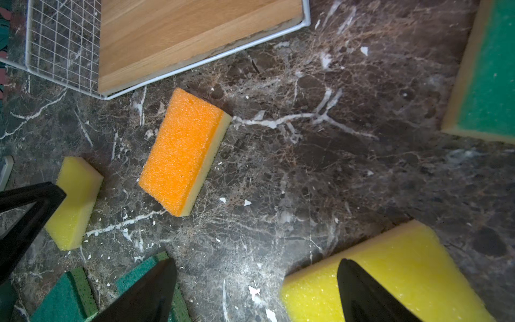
If the image is covered over from the bottom upward, is the green sponge at (68, 303) hidden before the straddled orange sponge at (195, 123)?
Yes
Viewed in portrait after an anticlockwise quarter-turn, does the green sponge at (68, 303) lie toward the top or bottom?
Bottom
If the image is read out row by row starting from the top, is the straddled orange sponge at (195, 123) reached after the yellow sponge at (79, 180)?
No
Reading the image from its left edge, does the straddled orange sponge at (195, 123) come later than the green sponge at (68, 303)?
Yes
If this image were rotated 180 degrees, which side of the straddled orange sponge at (195, 123) would the gripper be on, right or left?
Left
